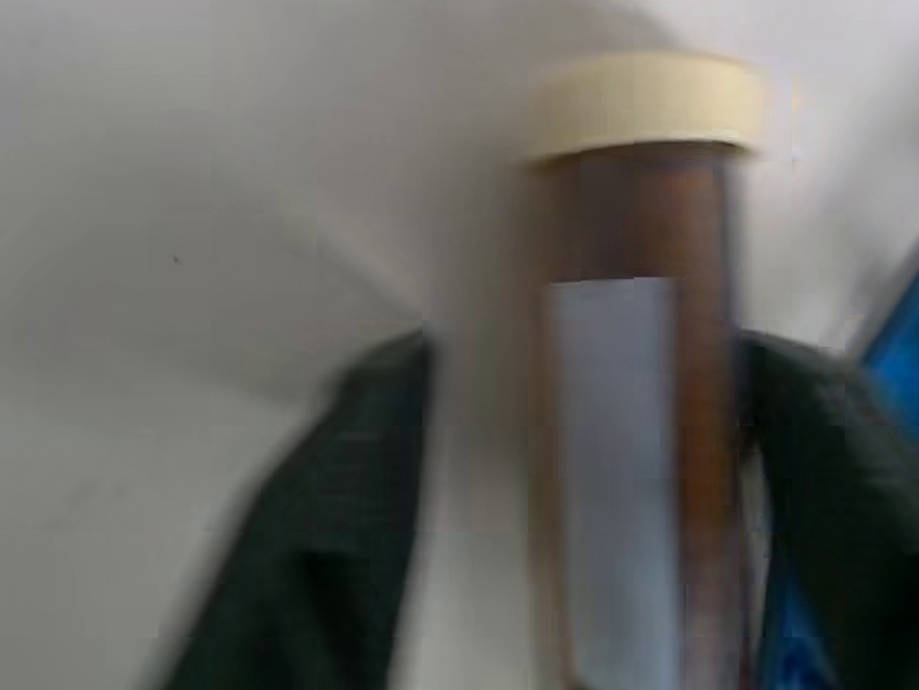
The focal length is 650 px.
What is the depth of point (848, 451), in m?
0.070
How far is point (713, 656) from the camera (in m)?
0.088
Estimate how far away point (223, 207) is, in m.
0.098
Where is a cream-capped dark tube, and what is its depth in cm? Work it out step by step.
Position in the image: (639, 136)
Edge pixels: (544, 369), (732, 373)
Apparent span = √((732 - 544)² + (373 - 369)²) = 188 px
True span ≈ 2.7 cm
Depth = focal length × true span / apparent span = 650 × 2.7 / 188 = 9.3 cm
